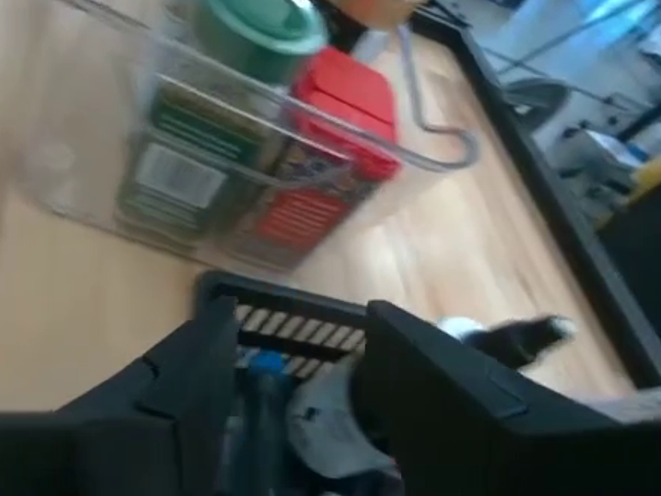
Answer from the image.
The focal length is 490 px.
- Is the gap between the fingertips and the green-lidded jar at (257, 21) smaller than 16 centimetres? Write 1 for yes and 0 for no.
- 1
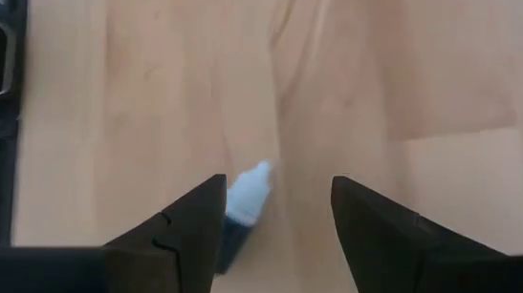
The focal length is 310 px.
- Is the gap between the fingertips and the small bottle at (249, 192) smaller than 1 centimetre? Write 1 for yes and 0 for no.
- 0
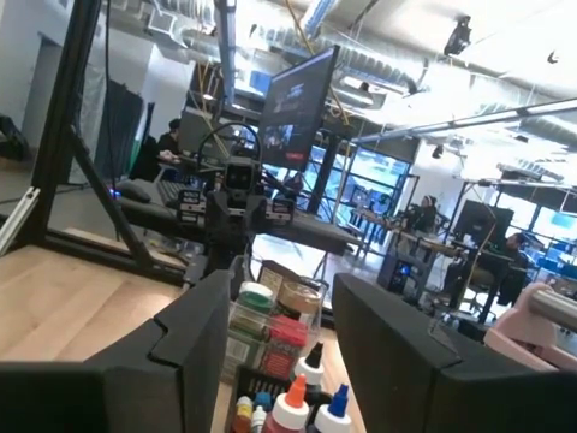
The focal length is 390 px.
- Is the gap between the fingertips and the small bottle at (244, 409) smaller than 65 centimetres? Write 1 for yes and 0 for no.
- 1
